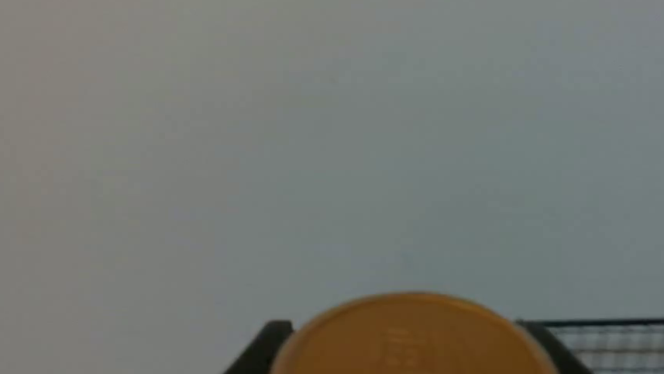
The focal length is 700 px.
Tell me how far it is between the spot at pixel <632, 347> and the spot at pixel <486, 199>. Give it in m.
0.170
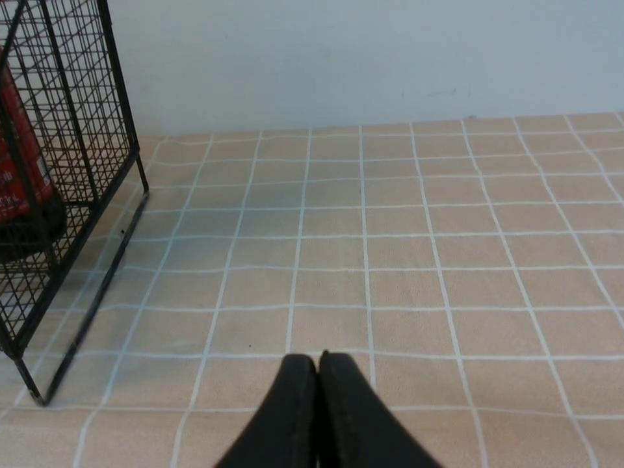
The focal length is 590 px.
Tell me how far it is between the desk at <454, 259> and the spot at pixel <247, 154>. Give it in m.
0.249
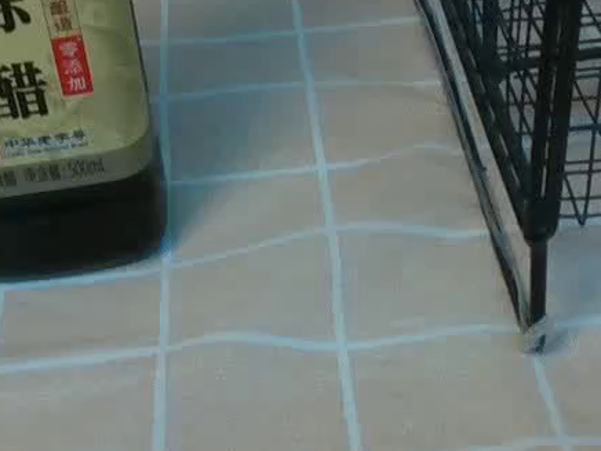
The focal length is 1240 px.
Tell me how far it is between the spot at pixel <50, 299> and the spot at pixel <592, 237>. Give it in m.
0.151
